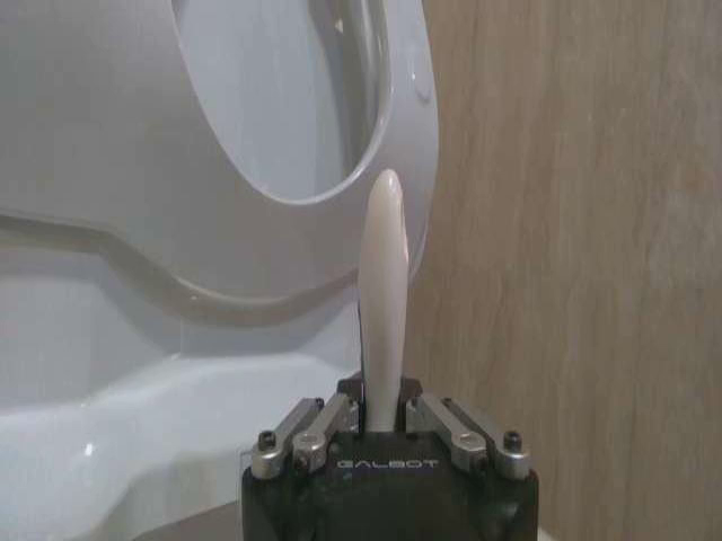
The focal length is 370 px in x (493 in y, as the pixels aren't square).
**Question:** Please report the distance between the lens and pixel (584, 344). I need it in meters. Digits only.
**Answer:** 0.556

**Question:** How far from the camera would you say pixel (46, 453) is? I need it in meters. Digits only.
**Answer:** 0.208

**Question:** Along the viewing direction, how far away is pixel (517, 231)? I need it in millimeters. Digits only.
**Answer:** 644

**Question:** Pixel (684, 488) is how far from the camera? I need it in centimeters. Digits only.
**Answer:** 46.2

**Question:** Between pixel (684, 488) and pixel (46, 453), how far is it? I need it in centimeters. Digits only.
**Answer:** 65.4

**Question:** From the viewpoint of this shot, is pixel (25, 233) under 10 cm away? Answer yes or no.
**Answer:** no

